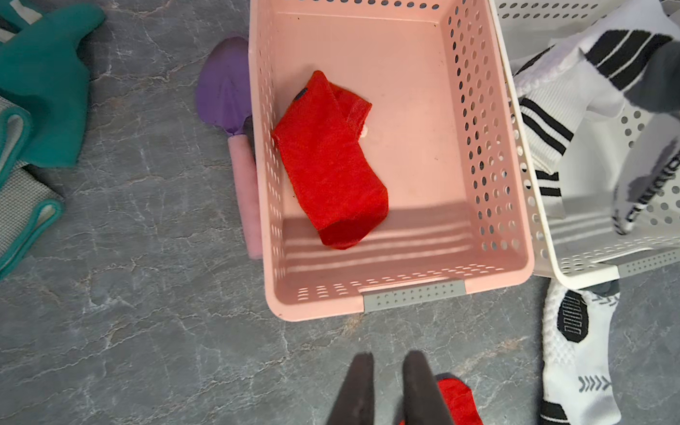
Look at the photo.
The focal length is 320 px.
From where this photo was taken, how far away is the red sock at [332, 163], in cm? 29.9 cm.
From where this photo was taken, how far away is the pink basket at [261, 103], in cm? 25.4 cm.
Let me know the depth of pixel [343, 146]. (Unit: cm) 30.1 cm.
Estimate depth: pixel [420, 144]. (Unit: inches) 13.4 in.
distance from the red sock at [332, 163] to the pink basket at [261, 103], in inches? 3.1 in.
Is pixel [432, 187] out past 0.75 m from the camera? Nope.
